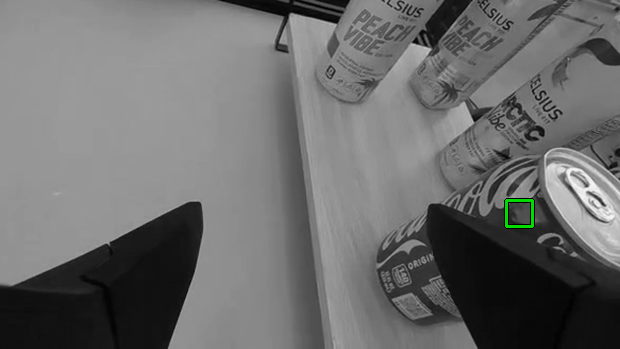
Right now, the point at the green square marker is 8.9 cm from the gripper tips.
